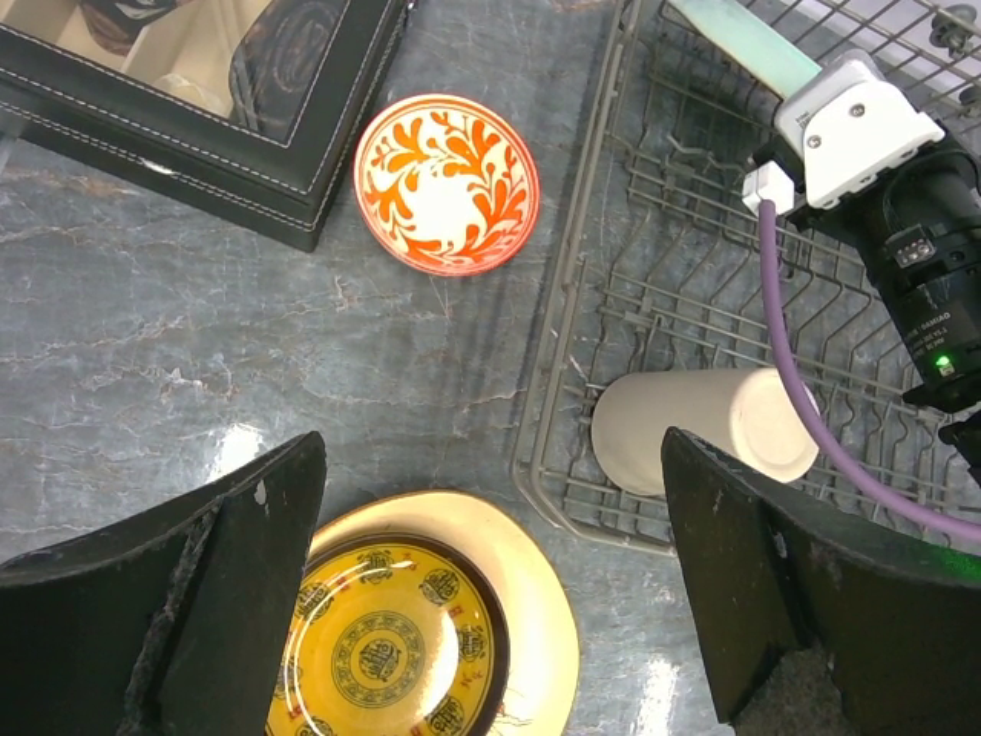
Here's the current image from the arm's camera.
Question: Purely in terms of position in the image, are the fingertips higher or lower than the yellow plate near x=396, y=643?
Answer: higher

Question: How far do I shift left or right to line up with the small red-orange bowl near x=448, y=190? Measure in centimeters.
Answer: left 3.2

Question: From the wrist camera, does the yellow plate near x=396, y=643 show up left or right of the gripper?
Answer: left

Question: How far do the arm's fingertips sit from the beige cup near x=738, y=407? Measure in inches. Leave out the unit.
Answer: 7.8

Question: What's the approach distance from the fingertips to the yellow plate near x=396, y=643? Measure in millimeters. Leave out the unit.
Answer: 22

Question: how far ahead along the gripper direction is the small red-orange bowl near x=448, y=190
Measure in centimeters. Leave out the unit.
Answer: 27.2

